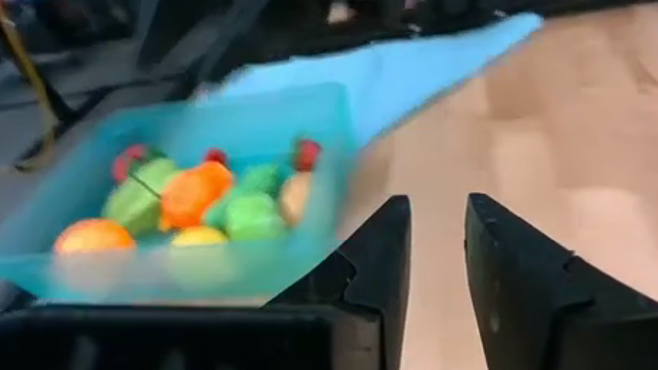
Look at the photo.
end effector to the teal tupperware axial ... 0.342 metres
the teal tupperware left-right relation to gripper ... Left
